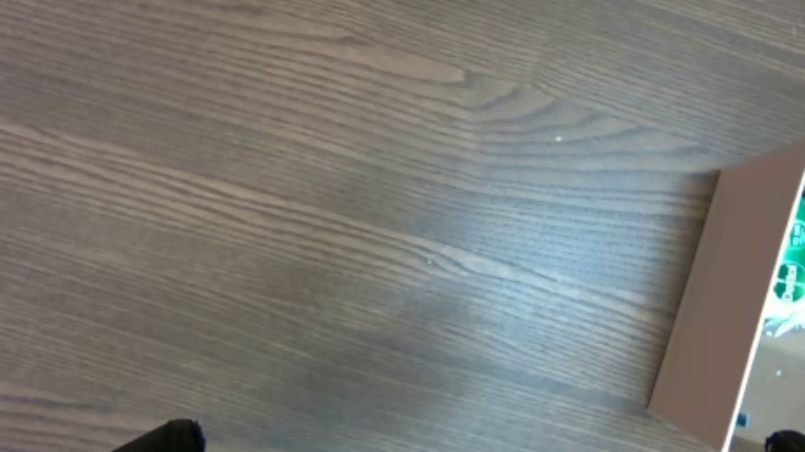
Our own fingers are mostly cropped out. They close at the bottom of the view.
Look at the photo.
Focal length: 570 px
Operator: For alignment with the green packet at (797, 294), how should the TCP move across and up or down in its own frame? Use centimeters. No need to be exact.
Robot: 21 centimeters right, 12 centimeters down
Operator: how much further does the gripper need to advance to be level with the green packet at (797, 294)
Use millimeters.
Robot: 262 millimeters
